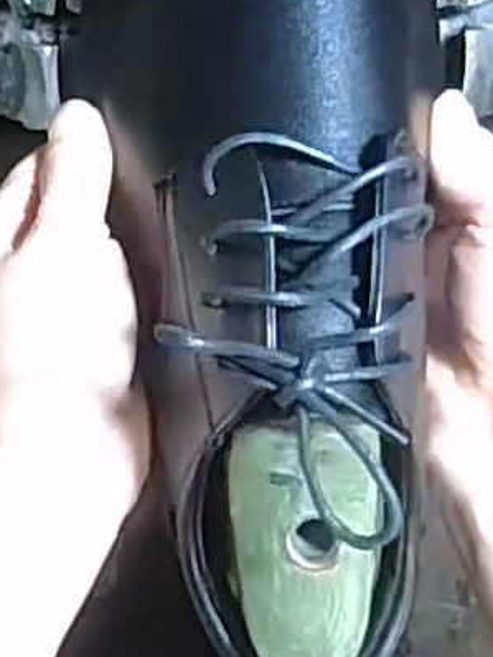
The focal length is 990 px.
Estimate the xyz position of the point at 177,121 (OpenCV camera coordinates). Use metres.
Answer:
(-0.022, -0.065, 0.305)

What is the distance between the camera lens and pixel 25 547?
0.29m

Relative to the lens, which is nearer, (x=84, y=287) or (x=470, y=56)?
(x=84, y=287)

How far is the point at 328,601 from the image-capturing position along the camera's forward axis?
10.58 inches

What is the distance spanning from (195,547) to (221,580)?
0.037 feet

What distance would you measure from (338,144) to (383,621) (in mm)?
135

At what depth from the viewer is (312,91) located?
27.5 centimetres

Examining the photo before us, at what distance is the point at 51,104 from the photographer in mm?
332

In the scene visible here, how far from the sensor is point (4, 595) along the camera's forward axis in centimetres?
29.0

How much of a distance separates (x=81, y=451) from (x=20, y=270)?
0.182 ft

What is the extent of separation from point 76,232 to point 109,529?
8.9 centimetres

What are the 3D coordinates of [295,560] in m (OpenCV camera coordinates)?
(0.012, 0.060, 0.267)

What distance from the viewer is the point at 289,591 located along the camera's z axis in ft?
0.88

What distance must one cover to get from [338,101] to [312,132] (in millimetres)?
11

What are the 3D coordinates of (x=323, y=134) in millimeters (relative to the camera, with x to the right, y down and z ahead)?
(21, -54, 273)

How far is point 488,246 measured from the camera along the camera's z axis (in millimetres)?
297

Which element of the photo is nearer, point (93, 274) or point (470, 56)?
point (93, 274)

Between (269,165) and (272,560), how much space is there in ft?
0.34

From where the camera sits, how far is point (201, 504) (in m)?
0.28

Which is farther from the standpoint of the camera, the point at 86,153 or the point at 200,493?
the point at 86,153

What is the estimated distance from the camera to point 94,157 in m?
0.31
